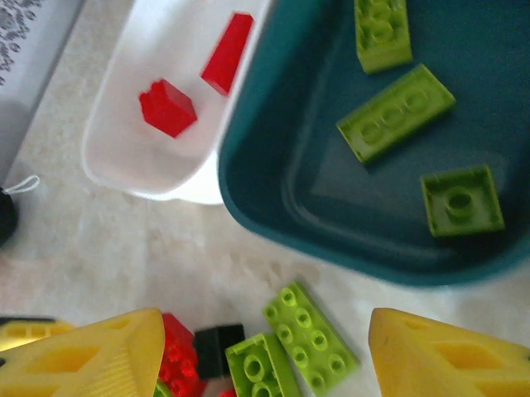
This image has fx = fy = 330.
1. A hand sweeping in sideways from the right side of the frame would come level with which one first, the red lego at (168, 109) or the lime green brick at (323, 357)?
the lime green brick
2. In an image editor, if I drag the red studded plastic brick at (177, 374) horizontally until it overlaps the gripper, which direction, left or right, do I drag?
right
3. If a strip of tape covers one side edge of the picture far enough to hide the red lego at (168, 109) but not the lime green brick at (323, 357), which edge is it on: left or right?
left
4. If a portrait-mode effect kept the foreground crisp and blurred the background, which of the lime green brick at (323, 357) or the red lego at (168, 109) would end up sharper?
the lime green brick
